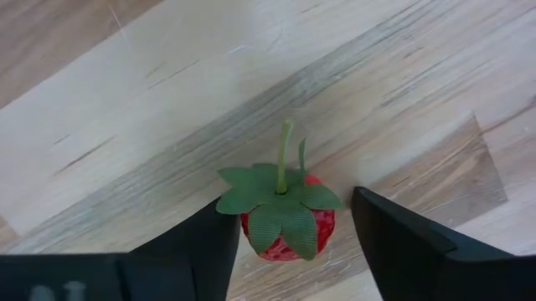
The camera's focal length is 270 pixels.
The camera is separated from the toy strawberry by 93 mm.
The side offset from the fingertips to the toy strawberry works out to 6 mm to the left.
